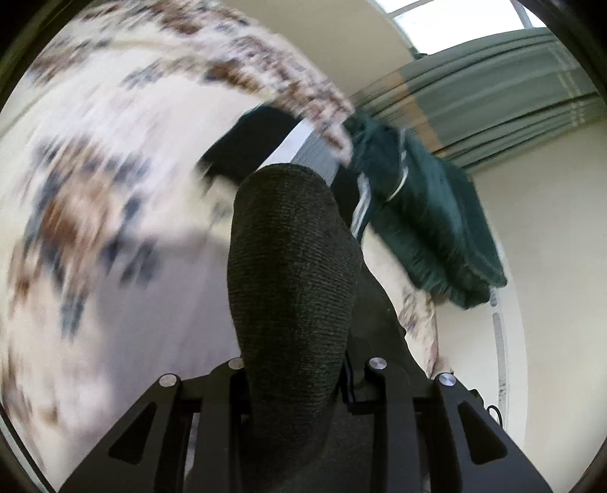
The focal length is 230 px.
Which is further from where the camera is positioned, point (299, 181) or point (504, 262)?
point (504, 262)

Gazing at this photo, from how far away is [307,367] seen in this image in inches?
2.61

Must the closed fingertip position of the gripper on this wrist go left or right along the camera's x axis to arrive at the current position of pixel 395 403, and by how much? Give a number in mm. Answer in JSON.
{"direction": "right", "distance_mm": 27}

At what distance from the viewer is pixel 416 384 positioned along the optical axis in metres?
0.070

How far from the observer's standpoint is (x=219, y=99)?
13.32 inches

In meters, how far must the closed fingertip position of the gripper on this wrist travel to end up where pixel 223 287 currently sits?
0.173

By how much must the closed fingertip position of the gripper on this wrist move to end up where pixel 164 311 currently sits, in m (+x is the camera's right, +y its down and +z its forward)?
(-0.148, 0.020, 0.074)

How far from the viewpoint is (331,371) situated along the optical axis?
0.072m

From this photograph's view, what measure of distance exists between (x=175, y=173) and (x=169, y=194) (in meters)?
0.033

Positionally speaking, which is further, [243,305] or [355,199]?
[355,199]

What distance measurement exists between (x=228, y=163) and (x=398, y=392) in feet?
0.939

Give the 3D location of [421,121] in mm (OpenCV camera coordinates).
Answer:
(660, -796, 1051)

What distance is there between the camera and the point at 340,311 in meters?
0.080

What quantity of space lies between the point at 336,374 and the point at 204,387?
49 mm

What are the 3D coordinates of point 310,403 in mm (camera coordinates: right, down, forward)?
(1, 47, 65)

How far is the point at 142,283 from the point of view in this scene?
194mm

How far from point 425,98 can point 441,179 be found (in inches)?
27.11

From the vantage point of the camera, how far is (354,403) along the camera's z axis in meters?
0.066

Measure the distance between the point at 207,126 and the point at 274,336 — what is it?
37.1cm

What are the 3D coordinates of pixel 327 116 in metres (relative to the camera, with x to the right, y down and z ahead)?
(0.063, -0.449, 0.631)

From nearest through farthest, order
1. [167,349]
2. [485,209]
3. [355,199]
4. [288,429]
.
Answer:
[288,429] < [167,349] < [355,199] < [485,209]

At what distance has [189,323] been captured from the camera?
0.731 ft

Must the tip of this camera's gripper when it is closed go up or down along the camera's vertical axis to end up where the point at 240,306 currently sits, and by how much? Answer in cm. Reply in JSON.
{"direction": "up", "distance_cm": 2.0}

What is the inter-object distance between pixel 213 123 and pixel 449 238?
2.205ft

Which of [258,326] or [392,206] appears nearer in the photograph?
[258,326]

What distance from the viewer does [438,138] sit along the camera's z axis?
1106 millimetres

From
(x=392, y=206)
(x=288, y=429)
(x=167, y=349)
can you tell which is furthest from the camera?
(x=392, y=206)
